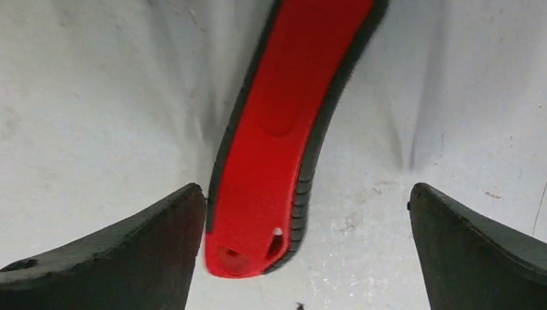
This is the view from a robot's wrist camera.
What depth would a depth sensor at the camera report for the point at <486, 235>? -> The camera depth at the point at <486, 235> is 9 cm.
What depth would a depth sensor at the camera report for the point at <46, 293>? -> The camera depth at the point at <46, 293> is 7 cm.
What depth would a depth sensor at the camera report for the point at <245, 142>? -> The camera depth at the point at <245, 142> is 14 cm.
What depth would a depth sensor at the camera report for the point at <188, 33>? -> The camera depth at the point at <188, 33> is 15 cm.
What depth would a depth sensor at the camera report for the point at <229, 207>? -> The camera depth at the point at <229, 207> is 15 cm.
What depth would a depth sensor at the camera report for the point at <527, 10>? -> The camera depth at the point at <527, 10> is 12 cm.
